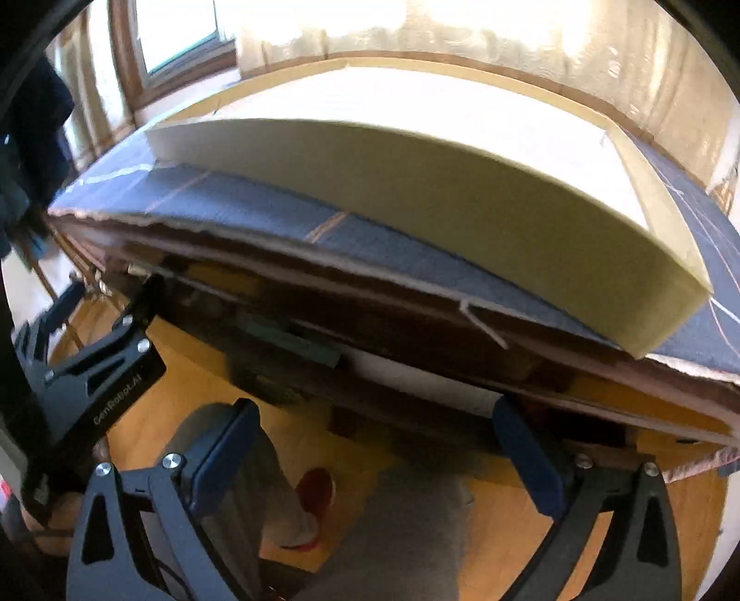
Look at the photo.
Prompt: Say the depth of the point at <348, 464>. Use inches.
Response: Around 28.4 in

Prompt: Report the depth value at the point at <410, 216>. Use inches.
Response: Around 2.6 in

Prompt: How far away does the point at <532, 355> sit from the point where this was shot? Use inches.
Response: Around 2.6 in

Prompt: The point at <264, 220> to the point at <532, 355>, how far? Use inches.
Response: Around 3.3 in

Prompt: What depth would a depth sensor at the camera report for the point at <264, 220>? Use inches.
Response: Around 3.1 in

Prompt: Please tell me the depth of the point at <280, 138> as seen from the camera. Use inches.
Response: Around 2.6 in

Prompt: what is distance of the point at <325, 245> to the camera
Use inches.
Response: Around 2.8 in

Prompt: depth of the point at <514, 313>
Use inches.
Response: Around 2.4 in

